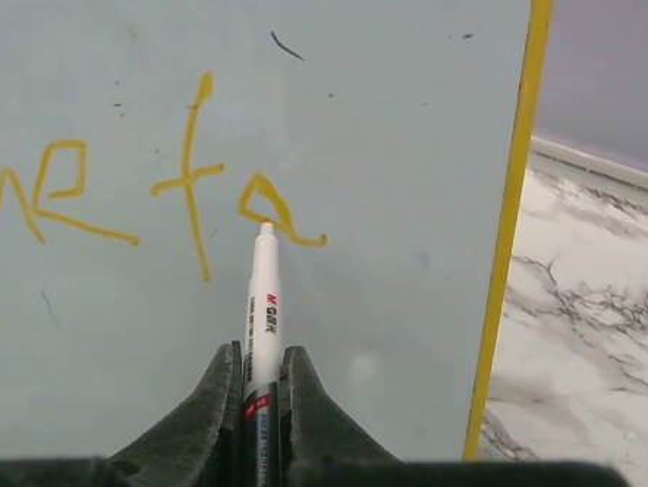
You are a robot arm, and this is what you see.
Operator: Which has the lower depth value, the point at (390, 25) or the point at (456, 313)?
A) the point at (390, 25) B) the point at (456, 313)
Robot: A
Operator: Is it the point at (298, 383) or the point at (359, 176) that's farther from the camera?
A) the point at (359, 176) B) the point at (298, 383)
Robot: A
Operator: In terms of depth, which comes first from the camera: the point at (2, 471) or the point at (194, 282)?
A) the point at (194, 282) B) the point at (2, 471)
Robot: B
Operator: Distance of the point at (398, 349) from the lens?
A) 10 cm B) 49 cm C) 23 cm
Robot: C
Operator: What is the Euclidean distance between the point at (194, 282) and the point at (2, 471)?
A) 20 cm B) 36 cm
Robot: A
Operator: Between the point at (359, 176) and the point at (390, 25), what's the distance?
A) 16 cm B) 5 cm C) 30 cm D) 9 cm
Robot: B
